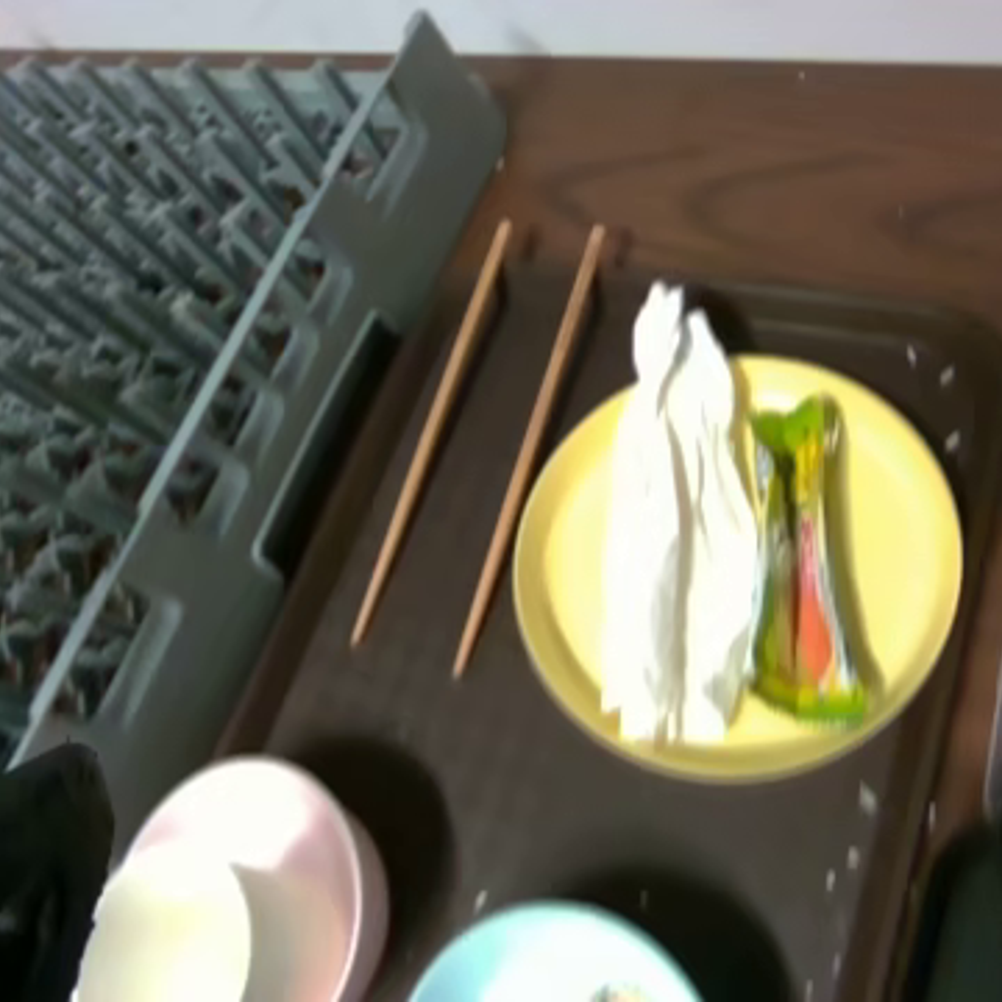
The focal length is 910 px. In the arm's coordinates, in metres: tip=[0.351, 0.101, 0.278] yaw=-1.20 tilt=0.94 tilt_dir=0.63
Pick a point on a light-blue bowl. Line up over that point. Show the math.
Light-blue bowl: pixel (555, 950)
Where the gripper would land: (803, 917)
Offset right in the picture ~ -0.087 m
Offset up in the picture ~ -0.011 m
Picture right, in the arm's axes = (cos(yaw), sin(yaw)) = (cos(-1.20), sin(-1.20)) = (0.362, -0.932)
Picture up, in the arm's axes = (-sin(yaw), cos(yaw)) = (0.932, 0.362)
Move = offset right * picture right + offset up * picture up = -0.087 * (0.362, -0.932) + (-0.011) * (0.932, 0.362) = (-0.042, 0.077) m
New position = tip + move = (0.351, 0.101) + (-0.042, 0.077) = (0.309, 0.178) m
Distance to move = sqrt((-0.042)**2 + 0.077**2) = 0.088 m
Lined up to begin with (within 0.02 m)? 0.088 >= 0.02, so no
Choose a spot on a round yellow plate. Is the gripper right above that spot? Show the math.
Round yellow plate: pixel (894, 555)
Where the gripper would land: (803, 917)
Offset right in the picture ~ 0.053 m
Offset up in the picture ~ 0.131 m
Picture right, in the arm's axes = (cos(yaw), sin(yaw)) = (cos(-1.20), sin(-1.20)) = (0.362, -0.932)
Picture up, in the arm's axes = (-sin(yaw), cos(yaw)) = (0.932, 0.362)
Move = offset right * picture right + offset up * picture up = 0.053 * (0.362, -0.932) + 0.131 * (0.932, 0.362) = (0.141, -0.002) m
New position = tip + move = (0.351, 0.101) + (0.141, -0.002) = (0.492, 0.099) m
Distance to move = sqrt(0.141**2 + (-0.002)**2) = 0.141 m
Lined up (within 0.02 m)? 0.141 >= 0.02, so no
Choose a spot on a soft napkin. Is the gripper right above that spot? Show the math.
Soft napkin: pixel (677, 622)
Where the gripper would land: (803, 917)
Offset right in the picture ~ -0.035 m
Offset up in the picture ~ 0.111 m
Picture right, in the arm's axes = (cos(yaw), sin(yaw)) = (cos(-1.20), sin(-1.20)) = (0.362, -0.932)
Picture up, in the arm's axes = (-sin(yaw), cos(yaw)) = (0.932, 0.362)
Move = offset right * picture right + offset up * picture up = -0.035 * (0.362, -0.932) + 0.111 * (0.932, 0.362) = (0.091, 0.073) m
New position = tip + move = (0.351, 0.101) + (0.091, 0.073) = (0.442, 0.174) m
Distance to move = sqrt(0.091**2 + 0.073**2) = 0.117 m
Lined up (within 0.02 m)? 0.117 >= 0.02, so no
